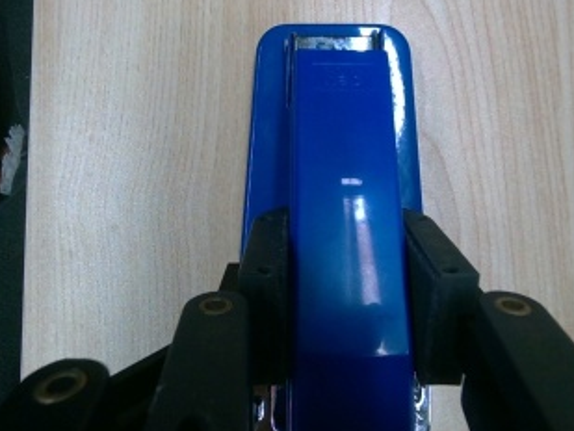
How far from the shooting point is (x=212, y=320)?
0.07 metres

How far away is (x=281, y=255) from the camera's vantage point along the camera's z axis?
0.260ft

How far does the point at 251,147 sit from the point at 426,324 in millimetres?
78

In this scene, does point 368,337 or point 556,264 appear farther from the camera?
point 556,264

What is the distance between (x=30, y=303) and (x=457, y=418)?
0.447 feet

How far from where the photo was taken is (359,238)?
82 mm

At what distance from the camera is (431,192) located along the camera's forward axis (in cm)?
12.9

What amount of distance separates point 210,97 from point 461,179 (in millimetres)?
87

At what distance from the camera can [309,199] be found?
8.4 cm

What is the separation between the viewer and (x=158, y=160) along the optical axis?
0.14 m

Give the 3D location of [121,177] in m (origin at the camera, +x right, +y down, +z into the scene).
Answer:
(-0.055, -0.013, 0.136)

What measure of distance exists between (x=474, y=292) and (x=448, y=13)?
0.10 meters

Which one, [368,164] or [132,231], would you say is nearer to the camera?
[368,164]

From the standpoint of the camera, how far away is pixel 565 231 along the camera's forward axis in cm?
12.5

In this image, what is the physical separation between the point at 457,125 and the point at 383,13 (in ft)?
0.15

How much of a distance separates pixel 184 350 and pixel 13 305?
17.3cm

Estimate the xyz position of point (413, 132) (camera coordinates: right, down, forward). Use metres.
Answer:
(0.040, -0.026, 0.126)

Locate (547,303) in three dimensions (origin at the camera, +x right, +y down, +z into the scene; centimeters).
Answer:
(8.3, 2.8, 12.4)

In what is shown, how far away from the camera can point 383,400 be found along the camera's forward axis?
7.4 centimetres

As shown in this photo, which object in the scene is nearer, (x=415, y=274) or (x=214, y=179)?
(x=415, y=274)

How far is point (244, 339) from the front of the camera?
0.202 ft
